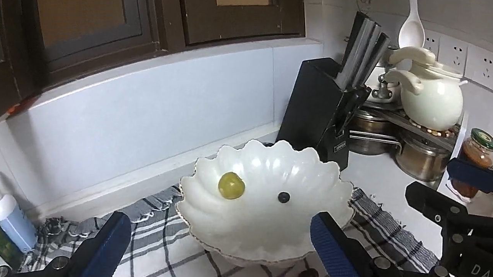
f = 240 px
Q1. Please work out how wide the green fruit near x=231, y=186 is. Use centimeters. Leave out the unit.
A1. 4.9

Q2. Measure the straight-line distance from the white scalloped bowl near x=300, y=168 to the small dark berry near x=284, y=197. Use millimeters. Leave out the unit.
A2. 74

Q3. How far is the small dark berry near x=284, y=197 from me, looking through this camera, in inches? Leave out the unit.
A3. 16.0

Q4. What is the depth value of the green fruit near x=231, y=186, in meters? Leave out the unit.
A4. 0.415

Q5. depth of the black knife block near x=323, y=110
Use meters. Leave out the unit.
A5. 0.397

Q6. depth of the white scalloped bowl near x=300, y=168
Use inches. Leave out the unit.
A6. 17.5

